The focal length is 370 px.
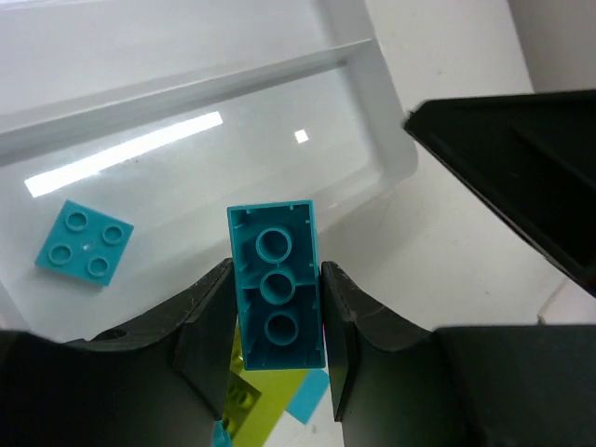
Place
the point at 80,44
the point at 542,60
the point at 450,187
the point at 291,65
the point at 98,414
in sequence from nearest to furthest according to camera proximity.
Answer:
1. the point at 98,414
2. the point at 80,44
3. the point at 291,65
4. the point at 450,187
5. the point at 542,60

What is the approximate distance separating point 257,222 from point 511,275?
371mm

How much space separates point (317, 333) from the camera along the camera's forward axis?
0.447 feet

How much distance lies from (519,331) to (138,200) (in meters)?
0.199

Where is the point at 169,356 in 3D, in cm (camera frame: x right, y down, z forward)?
(-2.3, 2.2, 6.4)

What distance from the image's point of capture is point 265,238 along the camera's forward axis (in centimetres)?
13.7

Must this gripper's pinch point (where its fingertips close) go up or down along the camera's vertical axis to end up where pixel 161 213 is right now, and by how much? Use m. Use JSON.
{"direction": "up", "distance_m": 0.025}

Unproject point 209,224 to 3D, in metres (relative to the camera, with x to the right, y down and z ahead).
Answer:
(-0.054, -0.002, 0.220)

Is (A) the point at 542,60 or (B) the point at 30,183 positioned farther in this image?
(A) the point at 542,60

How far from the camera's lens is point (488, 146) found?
13.0 centimetres

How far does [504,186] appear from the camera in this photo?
0.425 ft

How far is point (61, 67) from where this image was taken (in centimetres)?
18.2

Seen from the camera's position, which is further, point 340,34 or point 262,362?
point 340,34

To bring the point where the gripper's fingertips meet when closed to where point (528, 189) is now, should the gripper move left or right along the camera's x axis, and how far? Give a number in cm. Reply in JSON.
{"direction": "right", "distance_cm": 8.6}

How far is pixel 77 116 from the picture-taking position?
0.162 meters

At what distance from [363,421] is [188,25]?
233 mm

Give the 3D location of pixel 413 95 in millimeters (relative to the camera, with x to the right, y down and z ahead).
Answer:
(104, -122, 331)

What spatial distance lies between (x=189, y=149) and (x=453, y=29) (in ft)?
1.028

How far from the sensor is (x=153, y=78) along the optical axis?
206 mm

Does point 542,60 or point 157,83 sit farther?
point 542,60

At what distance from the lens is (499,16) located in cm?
42.2

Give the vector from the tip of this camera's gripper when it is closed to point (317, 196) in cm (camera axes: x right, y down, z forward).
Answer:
(1.8, -3.9, 11.4)

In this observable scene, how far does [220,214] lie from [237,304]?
101 mm

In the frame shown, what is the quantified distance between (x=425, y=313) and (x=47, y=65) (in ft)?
1.042

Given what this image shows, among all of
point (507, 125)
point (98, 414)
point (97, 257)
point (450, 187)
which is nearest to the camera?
point (98, 414)

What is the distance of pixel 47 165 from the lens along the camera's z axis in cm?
17.6

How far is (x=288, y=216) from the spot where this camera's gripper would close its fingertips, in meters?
0.025
